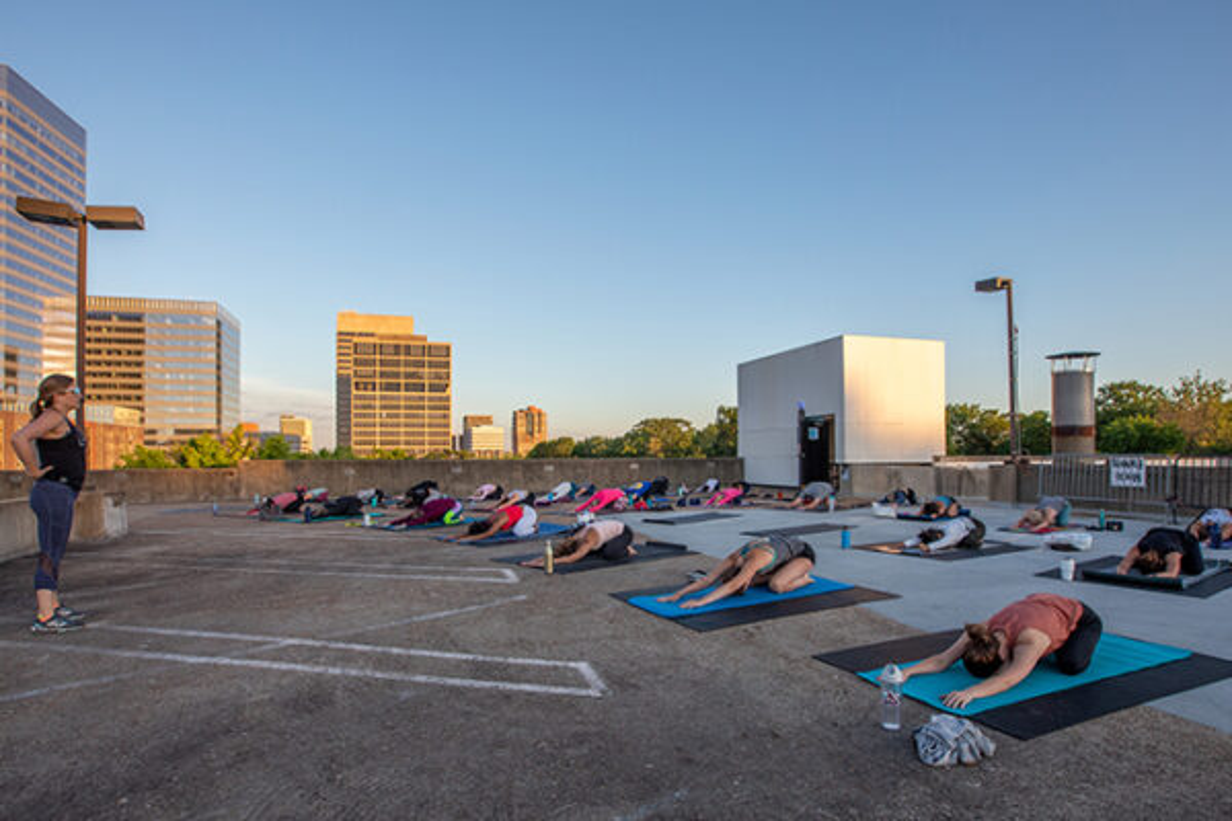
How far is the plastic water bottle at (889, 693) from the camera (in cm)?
348.1
